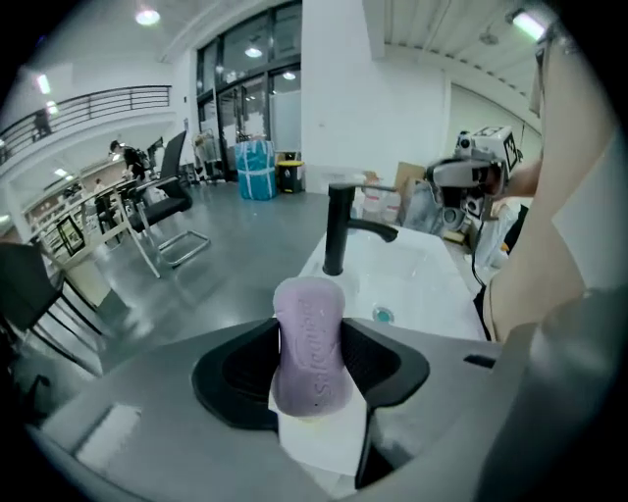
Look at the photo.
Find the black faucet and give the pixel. column 338, row 228
